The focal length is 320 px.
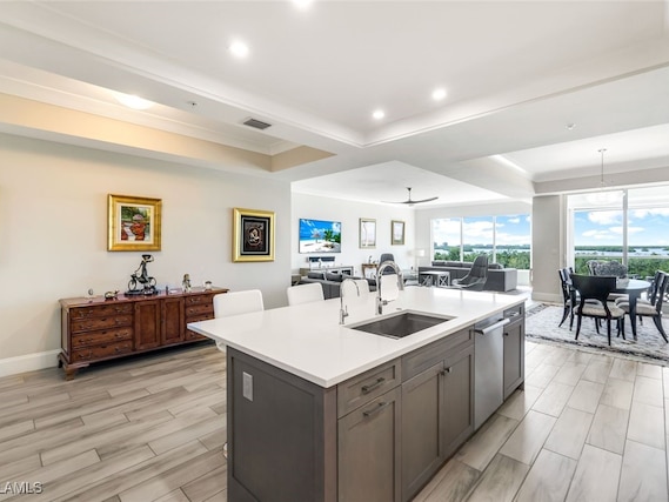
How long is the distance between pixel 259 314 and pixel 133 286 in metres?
2.61

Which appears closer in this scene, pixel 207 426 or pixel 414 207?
pixel 207 426

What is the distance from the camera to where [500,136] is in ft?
11.2

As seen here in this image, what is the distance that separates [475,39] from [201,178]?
151 inches

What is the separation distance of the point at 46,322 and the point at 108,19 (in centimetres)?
323

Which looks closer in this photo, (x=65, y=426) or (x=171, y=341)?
(x=65, y=426)

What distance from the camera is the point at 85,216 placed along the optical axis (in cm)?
375

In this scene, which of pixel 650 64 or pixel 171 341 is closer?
pixel 650 64

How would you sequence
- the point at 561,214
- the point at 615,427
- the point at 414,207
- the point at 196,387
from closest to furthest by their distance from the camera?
the point at 615,427 → the point at 196,387 → the point at 561,214 → the point at 414,207

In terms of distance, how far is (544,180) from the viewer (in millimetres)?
7174

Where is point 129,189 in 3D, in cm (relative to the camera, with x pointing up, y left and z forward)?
(76, 256, 405)

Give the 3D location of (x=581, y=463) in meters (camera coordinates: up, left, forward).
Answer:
(-1.36, -1.57, 2.03)

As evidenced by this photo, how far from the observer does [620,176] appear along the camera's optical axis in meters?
6.25

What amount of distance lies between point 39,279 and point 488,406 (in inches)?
180

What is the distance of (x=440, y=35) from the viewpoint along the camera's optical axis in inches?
84.1

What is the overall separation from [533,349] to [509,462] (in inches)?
100

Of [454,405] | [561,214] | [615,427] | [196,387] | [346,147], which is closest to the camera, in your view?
[454,405]

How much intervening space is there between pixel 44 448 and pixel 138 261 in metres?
2.34

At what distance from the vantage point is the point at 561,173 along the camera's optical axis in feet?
21.9

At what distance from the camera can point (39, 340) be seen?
3528mm

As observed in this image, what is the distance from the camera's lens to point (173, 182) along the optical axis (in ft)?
14.4

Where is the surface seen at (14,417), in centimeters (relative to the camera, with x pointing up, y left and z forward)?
(-132, 253, 257)

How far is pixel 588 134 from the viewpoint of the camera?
3362mm
